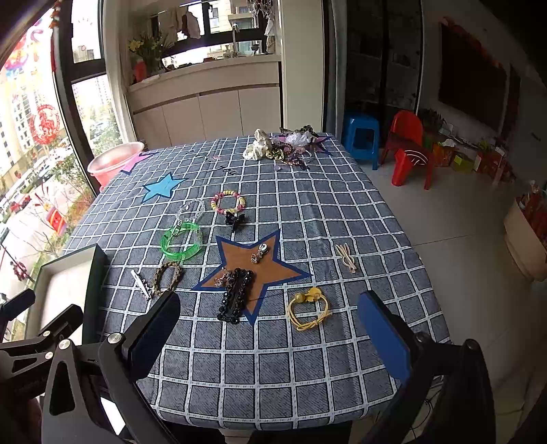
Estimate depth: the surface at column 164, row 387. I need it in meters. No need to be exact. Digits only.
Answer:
0.18
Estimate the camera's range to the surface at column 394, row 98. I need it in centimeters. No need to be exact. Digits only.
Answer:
139
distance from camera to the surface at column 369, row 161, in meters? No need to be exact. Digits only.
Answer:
1.66
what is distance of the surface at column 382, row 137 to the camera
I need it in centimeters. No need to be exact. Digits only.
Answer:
146
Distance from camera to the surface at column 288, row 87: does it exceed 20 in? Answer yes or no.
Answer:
Yes.
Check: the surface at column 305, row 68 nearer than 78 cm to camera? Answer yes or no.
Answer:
No.
